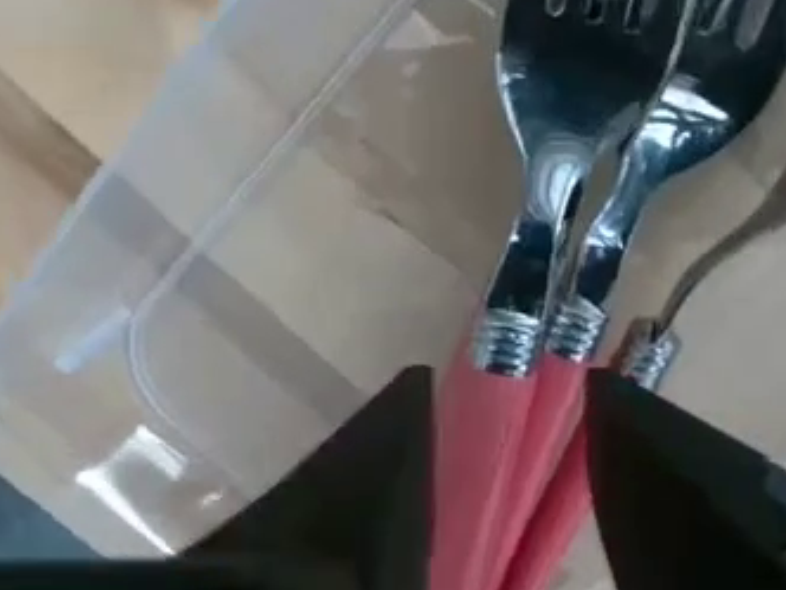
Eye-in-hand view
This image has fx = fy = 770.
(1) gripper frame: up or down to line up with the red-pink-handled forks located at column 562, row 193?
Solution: Up.
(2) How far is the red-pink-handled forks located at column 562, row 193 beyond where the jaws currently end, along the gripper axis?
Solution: 2.1 cm.
